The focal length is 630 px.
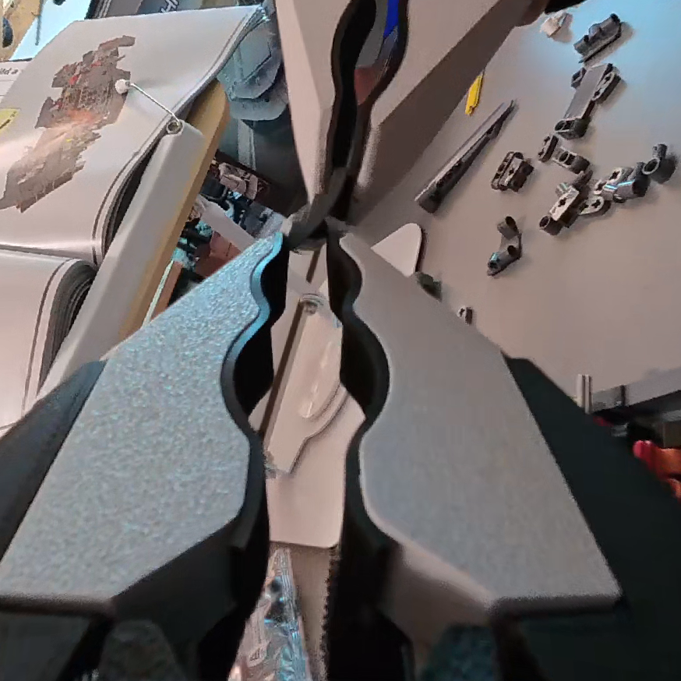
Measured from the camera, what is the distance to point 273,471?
0.449 metres

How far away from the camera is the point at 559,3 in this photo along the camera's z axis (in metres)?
0.163

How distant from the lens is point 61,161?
15.44 inches

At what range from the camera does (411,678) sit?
17.8 centimetres

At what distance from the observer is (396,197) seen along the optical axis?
50.0cm

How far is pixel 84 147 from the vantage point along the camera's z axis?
39.7 centimetres

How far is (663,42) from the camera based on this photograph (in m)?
0.290

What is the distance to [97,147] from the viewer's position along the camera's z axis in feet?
1.285

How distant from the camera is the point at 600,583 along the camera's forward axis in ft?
0.223
